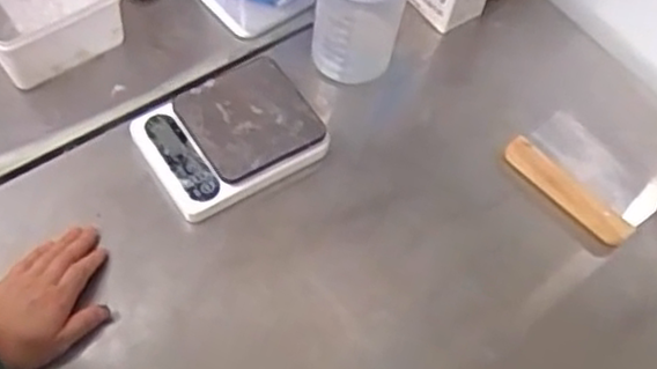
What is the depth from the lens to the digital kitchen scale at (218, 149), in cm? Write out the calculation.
Edges: (154, 177), (306, 99)
Real size across the line of sight ≈ 17.9 cm
Apparent size = √((306 − 154)² + (177 − 99)²) = 171 px
Focal length ≈ 780 px
Distance from the camera = focal length × real size / apparent size = 780 × 17.9 / 171 = 81.6 cm
